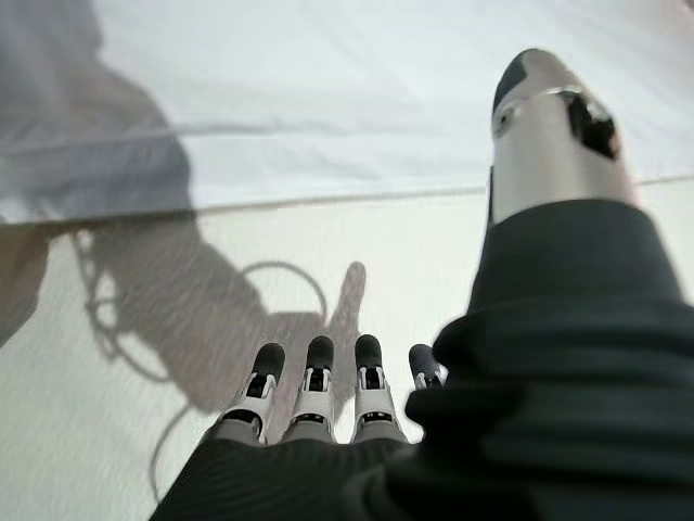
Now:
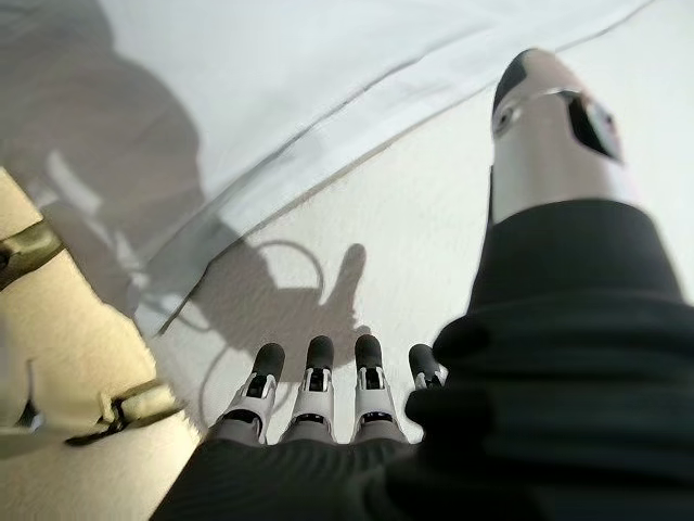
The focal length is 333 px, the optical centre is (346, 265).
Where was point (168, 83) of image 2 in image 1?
[22, 62]
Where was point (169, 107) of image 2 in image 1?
[8, 86]
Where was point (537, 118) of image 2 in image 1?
on the gripper
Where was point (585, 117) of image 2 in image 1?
on the gripper
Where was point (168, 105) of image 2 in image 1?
[9, 83]
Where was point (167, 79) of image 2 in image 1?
[23, 58]
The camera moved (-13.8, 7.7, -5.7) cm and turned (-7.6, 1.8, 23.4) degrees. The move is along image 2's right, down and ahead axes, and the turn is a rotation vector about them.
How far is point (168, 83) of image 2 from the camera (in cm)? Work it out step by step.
In image 1: (22, 62)
Lens distortion: small
With the camera's turn undone = (22, 62) rotated by (7.6, -1.8, -23.4) degrees = (-92, 159)
Disparity in x = -92 - 168 = -260 px
Pixels from centre = -92 - 346 = -438 px
Depth = (focal length · move right - pixels from centre · move ahead) / disparity = (333 · (-13.8) - (-438) · (-5.7)) / (-260) = (-4595.4 - 2496.6) / (-260) = -7092 / (-260) = 27.3 cm
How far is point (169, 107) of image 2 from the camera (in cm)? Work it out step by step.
In image 1: (8, 86)
Lens distortion: small
With the camera's turn undone = (8, 86) rotated by (7.6, -1.8, -23.4) degrees = (-91, 190)
Disparity in x = -91 - 169 = -260 px
Pixels from centre = -91 - 346 = -437 px
Depth = (focal length · move right - pixels from centre · move ahead) / disparity = (333 · (-13.8) - (-437) · (-5.7)) / (-260) = (-4595.4 - 2490.9) / (-260) = -7086.3 / (-260) = 27.3 cm
